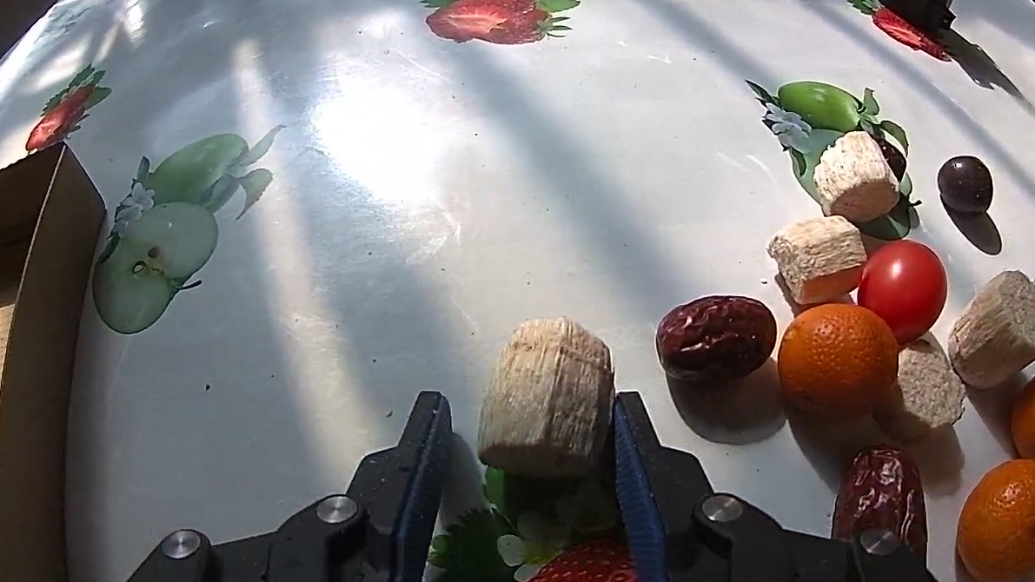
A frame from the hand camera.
### From the camera's angle, does the red tomato at pixel 902,289 head right if it's pushed away from the pale sugarcane chunk?
yes

### Suppose the frame were flipped horizontally; would the red tomato at pixel 902,289 then be rightward of the pale sugarcane chunk?
no

### If this image were a map with north pointing down, which of the pale sugarcane chunk or the small dark round fruit at pixel 964,183 would lie further north?
the pale sugarcane chunk

### Panning which way, left or right, would bring the small dark round fruit at pixel 964,183 through the centre of the view before it exits?
right

### Which border of the image, right or left, is farther from the small dark round fruit at pixel 964,183?
left

### If you rotated this photo by 180 degrees, would the small dark round fruit at pixel 964,183 be the lower of the two, compared with the pale sugarcane chunk?
yes

